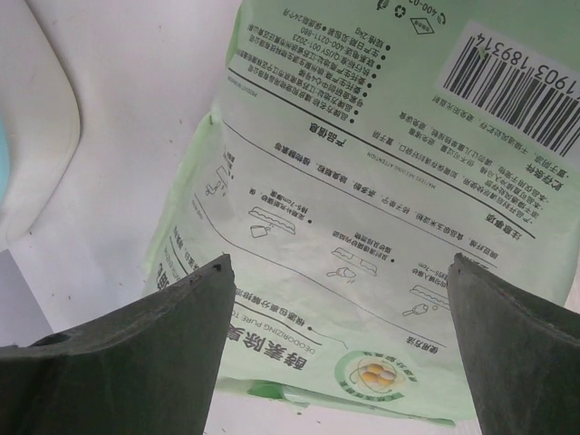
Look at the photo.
In the approach direction, what's the distance between the fingertips and the bag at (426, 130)? Reply in plain English. 68 millimeters along the approach axis.
The bag, left of the hand or right of it? Reply in plain English. That's right.
